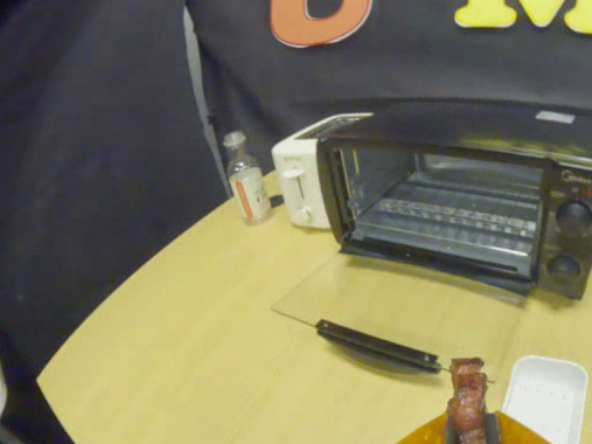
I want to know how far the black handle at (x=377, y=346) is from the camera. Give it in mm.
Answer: 336 millimetres
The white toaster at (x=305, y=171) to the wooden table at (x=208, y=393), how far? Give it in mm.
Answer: 378 millimetres
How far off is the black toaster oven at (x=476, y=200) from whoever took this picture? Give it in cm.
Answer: 52.8 centimetres
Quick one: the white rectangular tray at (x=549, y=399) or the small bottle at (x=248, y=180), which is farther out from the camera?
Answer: the small bottle
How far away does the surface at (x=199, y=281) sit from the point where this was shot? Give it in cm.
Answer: 60.4 centimetres
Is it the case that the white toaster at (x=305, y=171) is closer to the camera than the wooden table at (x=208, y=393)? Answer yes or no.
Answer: no
